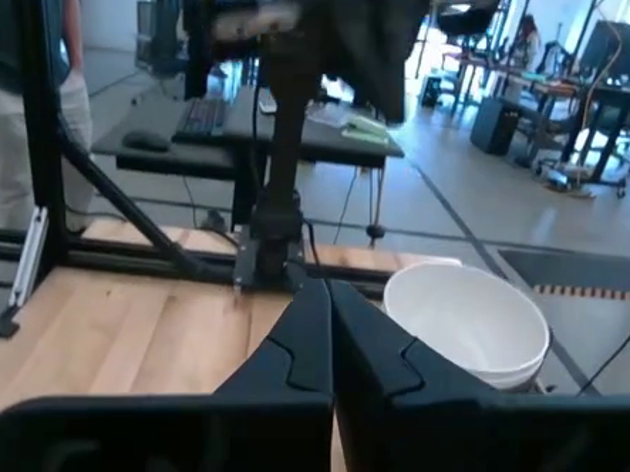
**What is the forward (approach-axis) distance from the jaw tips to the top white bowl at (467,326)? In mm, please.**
Around 296mm.

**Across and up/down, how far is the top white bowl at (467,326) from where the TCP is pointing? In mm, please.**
Right 165mm, down 204mm.

